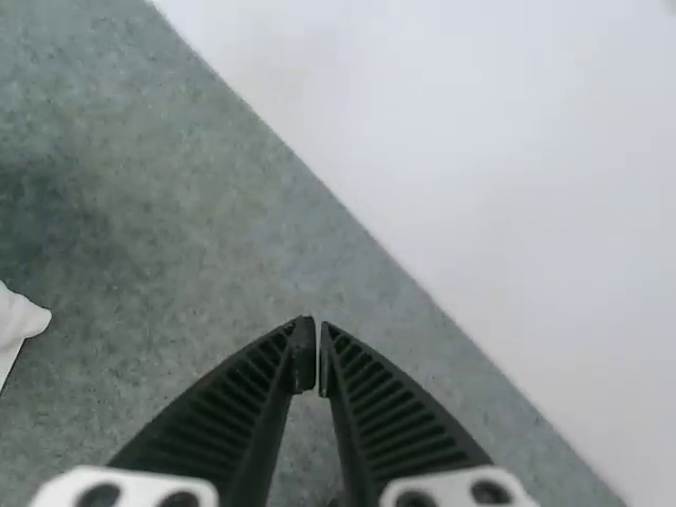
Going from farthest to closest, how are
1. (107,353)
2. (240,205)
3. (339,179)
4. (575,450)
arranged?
(575,450) > (339,179) > (240,205) > (107,353)

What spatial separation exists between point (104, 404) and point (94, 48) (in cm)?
32.1

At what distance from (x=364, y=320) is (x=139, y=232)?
229 millimetres

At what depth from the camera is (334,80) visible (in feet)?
1.51

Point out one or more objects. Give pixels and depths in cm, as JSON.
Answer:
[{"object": "white shirt", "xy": [15, 320], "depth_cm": 32.5}]

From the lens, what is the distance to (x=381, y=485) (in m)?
0.08

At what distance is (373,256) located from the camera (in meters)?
0.53

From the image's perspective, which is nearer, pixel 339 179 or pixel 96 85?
pixel 96 85

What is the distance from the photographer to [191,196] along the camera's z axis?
1.431 feet

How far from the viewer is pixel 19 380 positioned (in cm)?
31.4

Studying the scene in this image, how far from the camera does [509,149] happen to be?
42.0 cm

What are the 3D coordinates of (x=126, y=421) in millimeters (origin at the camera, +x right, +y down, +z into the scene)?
(-157, 119, 338)

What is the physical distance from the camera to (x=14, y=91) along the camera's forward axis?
385 millimetres

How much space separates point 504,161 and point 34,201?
38.6cm

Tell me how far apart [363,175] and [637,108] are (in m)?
0.25

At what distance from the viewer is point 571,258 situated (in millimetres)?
452

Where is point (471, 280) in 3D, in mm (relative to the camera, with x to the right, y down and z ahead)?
(135, 29, 521)

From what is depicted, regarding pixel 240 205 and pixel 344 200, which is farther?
pixel 344 200
